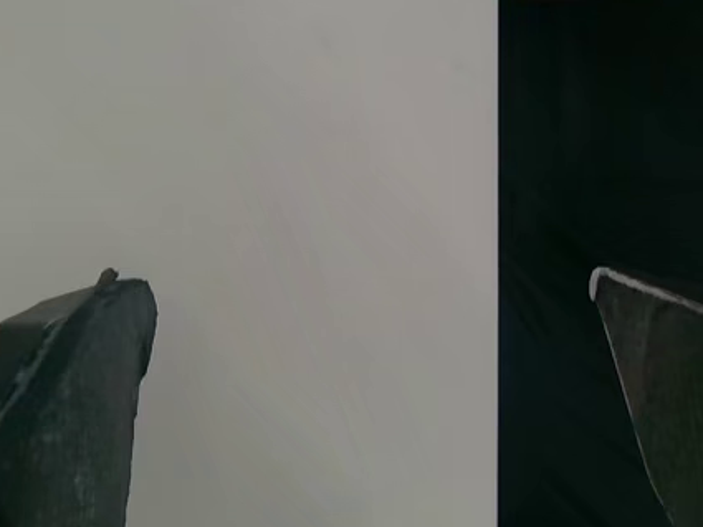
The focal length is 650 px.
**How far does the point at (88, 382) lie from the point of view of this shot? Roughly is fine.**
Roughly 3 inches

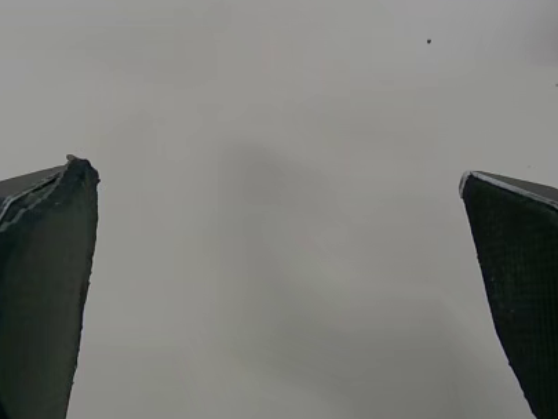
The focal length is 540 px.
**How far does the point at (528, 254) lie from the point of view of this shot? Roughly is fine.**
Roughly 3 inches

